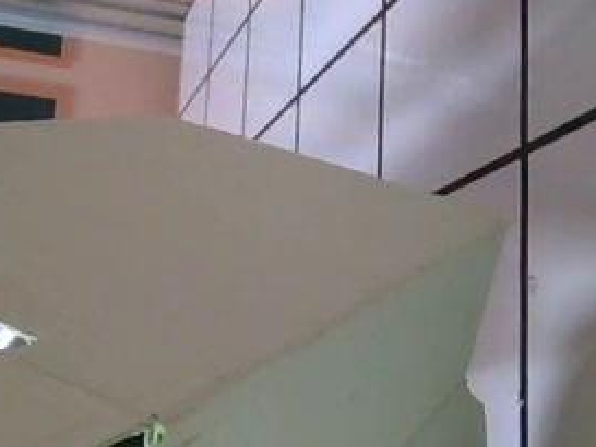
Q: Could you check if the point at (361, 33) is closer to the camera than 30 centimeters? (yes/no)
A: no
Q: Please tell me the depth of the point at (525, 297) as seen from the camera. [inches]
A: That's 11.1 inches.
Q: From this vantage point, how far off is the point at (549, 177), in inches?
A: About 11.1 inches from the camera.
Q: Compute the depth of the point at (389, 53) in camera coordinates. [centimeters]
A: Roughly 39.9 centimeters.
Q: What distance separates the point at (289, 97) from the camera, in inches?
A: About 20.4 inches.
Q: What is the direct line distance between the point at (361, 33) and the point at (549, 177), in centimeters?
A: My estimate is 17.6 centimeters.
